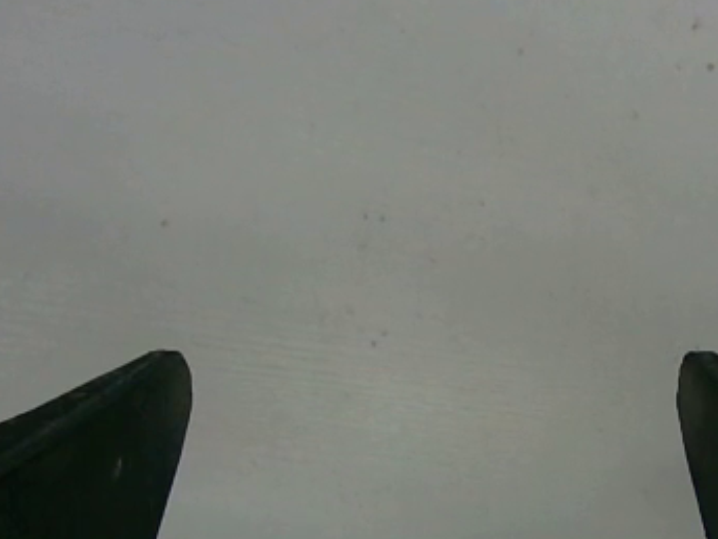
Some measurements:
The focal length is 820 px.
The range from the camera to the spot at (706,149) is 444 mm.
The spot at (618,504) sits 375 mm from the camera.
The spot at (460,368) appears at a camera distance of 370 mm.
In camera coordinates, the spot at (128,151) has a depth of 356 mm.
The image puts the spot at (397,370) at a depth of 362 mm.
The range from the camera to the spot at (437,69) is 407 mm.
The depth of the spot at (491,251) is 390 mm.
